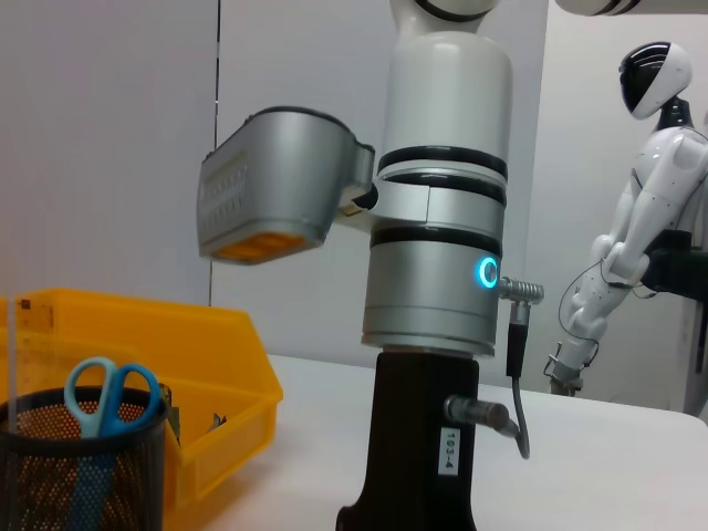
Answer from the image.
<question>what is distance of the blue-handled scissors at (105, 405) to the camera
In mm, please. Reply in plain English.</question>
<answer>About 341 mm from the camera.</answer>
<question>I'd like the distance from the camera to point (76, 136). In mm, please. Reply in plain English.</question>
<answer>The camera is 633 mm from point (76, 136).</answer>
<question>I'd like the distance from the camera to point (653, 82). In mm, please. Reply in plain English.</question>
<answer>1863 mm.</answer>
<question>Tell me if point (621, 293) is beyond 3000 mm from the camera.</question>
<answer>no</answer>
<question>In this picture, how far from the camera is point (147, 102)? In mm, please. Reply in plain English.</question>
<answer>It's roughly 734 mm from the lens.</answer>
